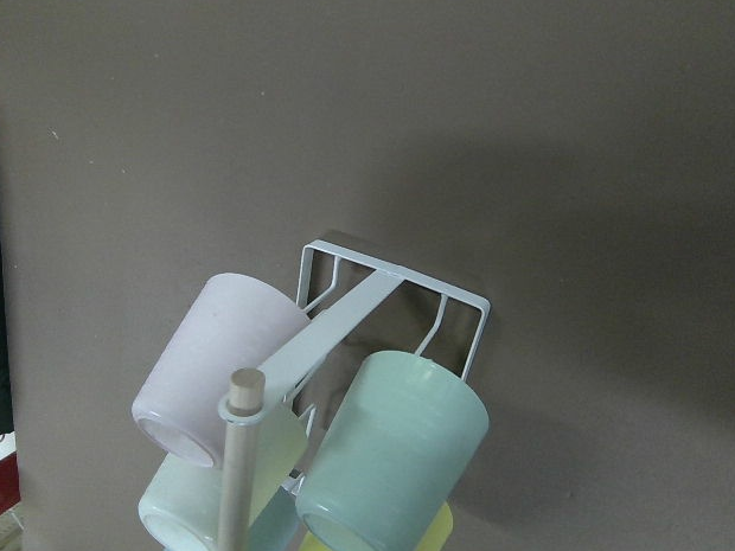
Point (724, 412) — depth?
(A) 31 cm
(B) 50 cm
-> (A)
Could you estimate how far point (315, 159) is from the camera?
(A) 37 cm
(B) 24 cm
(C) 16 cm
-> (A)
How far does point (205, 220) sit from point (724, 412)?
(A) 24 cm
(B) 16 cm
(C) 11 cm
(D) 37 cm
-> (D)
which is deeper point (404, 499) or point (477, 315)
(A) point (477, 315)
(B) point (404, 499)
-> (A)
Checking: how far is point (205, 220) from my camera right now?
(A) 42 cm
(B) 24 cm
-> (A)
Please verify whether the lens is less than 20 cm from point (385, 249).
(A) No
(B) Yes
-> (A)
